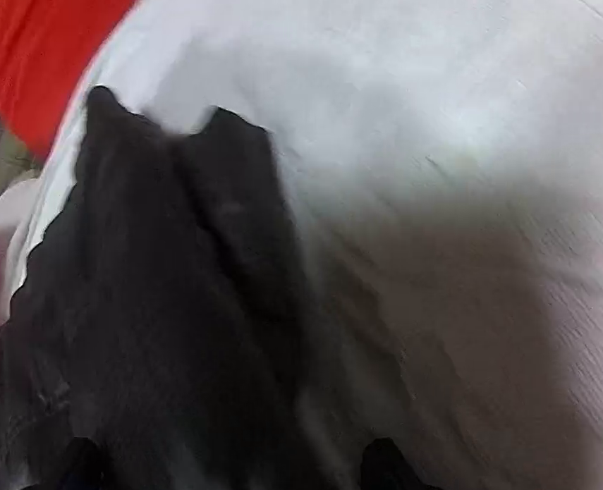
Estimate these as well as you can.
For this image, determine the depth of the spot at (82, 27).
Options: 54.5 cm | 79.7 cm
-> 54.5 cm
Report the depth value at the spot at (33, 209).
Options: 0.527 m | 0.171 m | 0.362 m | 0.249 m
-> 0.527 m
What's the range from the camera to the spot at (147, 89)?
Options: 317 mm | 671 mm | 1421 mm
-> 317 mm
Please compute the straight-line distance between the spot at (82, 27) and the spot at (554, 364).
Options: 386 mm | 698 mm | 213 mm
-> 698 mm
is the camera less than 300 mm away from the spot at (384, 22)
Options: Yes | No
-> Yes
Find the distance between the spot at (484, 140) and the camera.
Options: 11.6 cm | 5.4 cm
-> 11.6 cm
